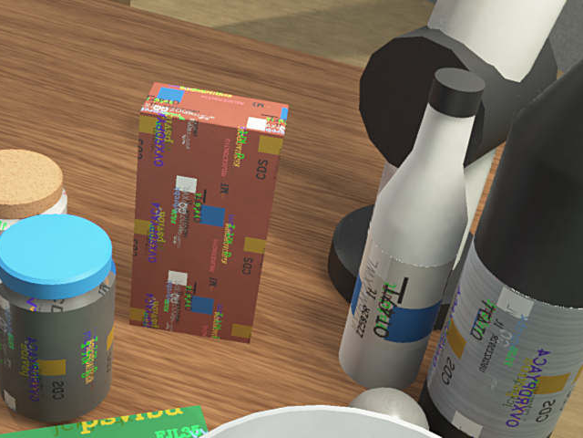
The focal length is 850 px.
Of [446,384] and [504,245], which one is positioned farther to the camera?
[446,384]

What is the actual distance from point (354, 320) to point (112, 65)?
49.3cm

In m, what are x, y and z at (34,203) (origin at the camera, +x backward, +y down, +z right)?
(-0.542, -0.010, -0.163)

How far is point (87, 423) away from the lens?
0.493 metres

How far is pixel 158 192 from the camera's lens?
0.550m

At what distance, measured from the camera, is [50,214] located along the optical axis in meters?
0.518

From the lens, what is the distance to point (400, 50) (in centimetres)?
56.3

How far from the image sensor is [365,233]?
695mm

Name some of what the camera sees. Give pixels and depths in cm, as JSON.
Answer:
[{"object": "jar", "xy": [54, 316], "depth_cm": 48.1}, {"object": "box", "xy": [202, 210], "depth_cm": 55.5}, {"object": "bottle", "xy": [558, 234], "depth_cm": 43.5}]

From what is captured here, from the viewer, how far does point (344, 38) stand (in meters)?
2.823

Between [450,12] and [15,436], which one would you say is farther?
[450,12]

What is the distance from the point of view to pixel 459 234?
0.533m

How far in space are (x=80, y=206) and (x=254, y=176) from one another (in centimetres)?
24.5

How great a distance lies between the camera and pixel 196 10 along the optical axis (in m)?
2.829

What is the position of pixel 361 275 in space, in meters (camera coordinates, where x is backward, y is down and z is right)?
(-0.573, 0.038, 0.047)

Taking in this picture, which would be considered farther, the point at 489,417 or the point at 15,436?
the point at 489,417

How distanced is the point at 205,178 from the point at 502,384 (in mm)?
221

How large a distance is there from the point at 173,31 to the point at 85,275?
0.618 meters
